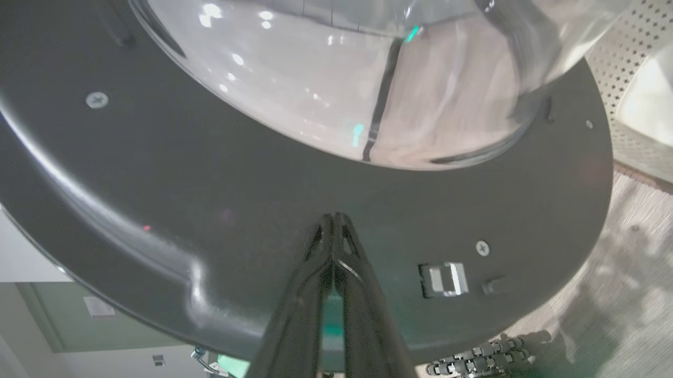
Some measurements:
Looking through the camera, pixel (x=619, y=208) is about 0.395 metres away.
Of pixel (x=612, y=272) and pixel (x=614, y=58), the one farther from the camera is pixel (x=612, y=272).
Measured from the camera, pixel (x=589, y=283) is 0.409 metres away.
Pixel (x=603, y=273) appears at a camera distance of 0.395 metres.
